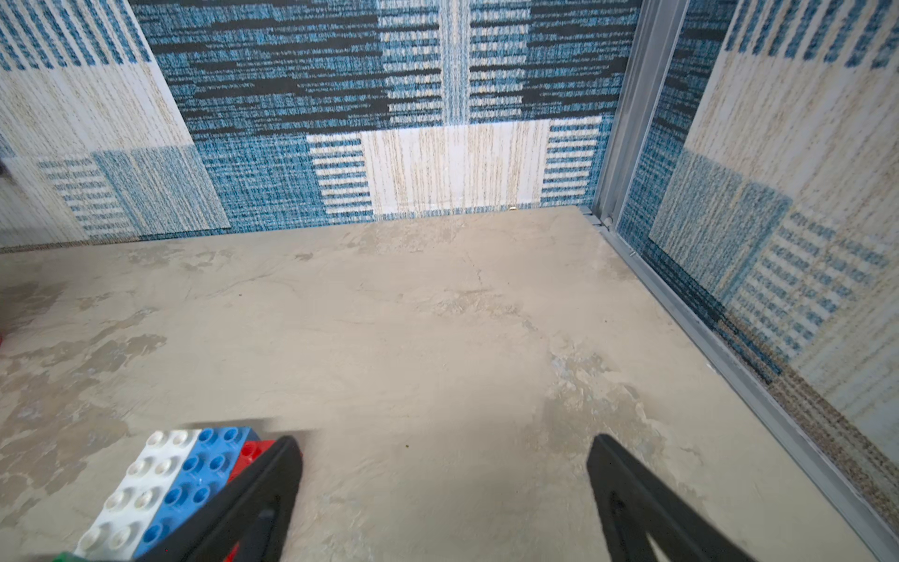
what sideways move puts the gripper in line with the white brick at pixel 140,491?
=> 181 millimetres left.
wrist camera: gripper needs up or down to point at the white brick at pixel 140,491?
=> Down.
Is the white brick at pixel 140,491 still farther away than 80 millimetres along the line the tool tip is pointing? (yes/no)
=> No.
